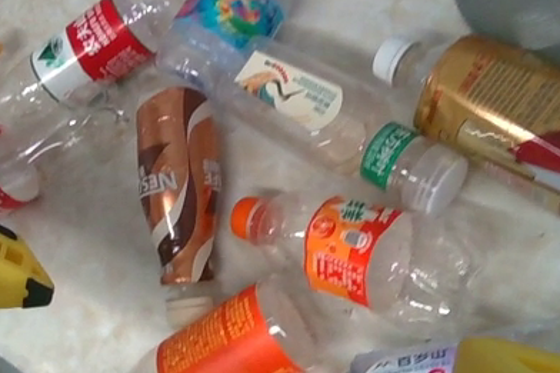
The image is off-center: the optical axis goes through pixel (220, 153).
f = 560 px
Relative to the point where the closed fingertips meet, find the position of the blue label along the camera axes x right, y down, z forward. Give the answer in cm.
(0.5, -13.9, 29.9)
